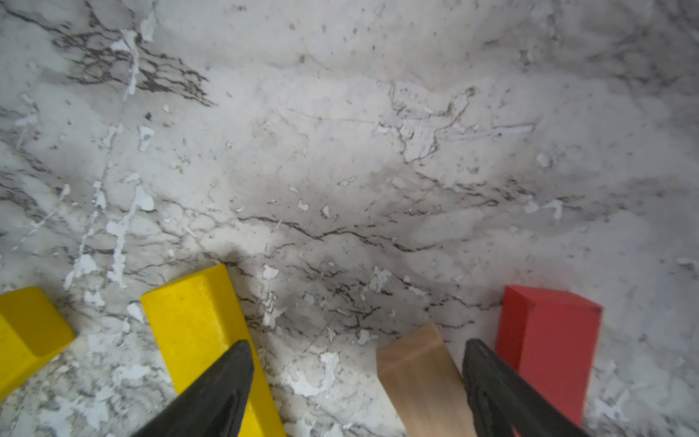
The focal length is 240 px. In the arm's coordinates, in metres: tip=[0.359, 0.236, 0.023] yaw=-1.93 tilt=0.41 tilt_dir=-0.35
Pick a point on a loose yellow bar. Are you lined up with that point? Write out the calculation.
Loose yellow bar: pixel (204, 333)
Going straight down, the gripper lands at: (352, 334)
Gap right in the picture ≈ -0.058 m
Gap up in the picture ≈ 0.008 m
Picture right, in the arm's axes = (cos(yaw), sin(yaw)) = (cos(-1.93), sin(-1.93)) = (-0.352, -0.936)
Picture up, in the arm's axes = (-sin(yaw), cos(yaw)) = (0.936, -0.352)
Move = gap right * picture right + gap up * picture up = -0.058 * (-0.352, -0.936) + 0.008 * (0.936, -0.352) = (0.028, 0.051) m
New position = tip + move = (0.359, 0.236) + (0.028, 0.051) = (0.387, 0.287) m
Length of the move = sqrt(0.028^2 + 0.051^2) = 0.058 m
Lined up (within 0.02 m)? 0.058 >= 0.02, so no
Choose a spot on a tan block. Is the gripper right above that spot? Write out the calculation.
Tan block: pixel (420, 371)
Going straight down, the gripper lands at: (352, 334)
Gap right in the picture ≈ 0.026 m
Gap up in the picture ≈ -0.006 m
Picture right, in the arm's axes = (cos(yaw), sin(yaw)) = (cos(-1.93), sin(-1.93)) = (-0.352, -0.936)
Picture up, in the arm's axes = (-sin(yaw), cos(yaw)) = (0.936, -0.352)
Move = gap right * picture right + gap up * picture up = 0.026 * (-0.352, -0.936) + (-0.006) * (0.936, -0.352) = (-0.015, -0.022) m
New position = tip + move = (0.359, 0.236) + (-0.015, -0.022) = (0.344, 0.214) m
Length of the move = sqrt((-0.015)^2 + (-0.022)^2) = 0.027 m
Lined up (within 0.02 m)? 0.027 >= 0.02, so no
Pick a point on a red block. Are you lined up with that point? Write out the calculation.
Red block: pixel (548, 341)
Going straight down, the gripper lands at: (352, 334)
Gap right in the picture ≈ 0.076 m
Gap up in the picture ≈ 0.006 m (measured in the arm's xy plane; from this camera angle, the point appears below the landing spot)
Picture right, in the arm's axes = (cos(yaw), sin(yaw)) = (cos(-1.93), sin(-1.93)) = (-0.352, -0.936)
Picture up, in the arm's axes = (-sin(yaw), cos(yaw)) = (0.936, -0.352)
Move = gap right * picture right + gap up * picture up = 0.076 * (-0.352, -0.936) + 0.006 * (0.936, -0.352) = (-0.021, -0.073) m
New position = tip + move = (0.359, 0.236) + (-0.021, -0.073) = (0.338, 0.163) m
Length of the move = sqrt((-0.021)^2 + (-0.073)^2) = 0.076 m
Lined up (within 0.02 m)? 0.076 >= 0.02, so no
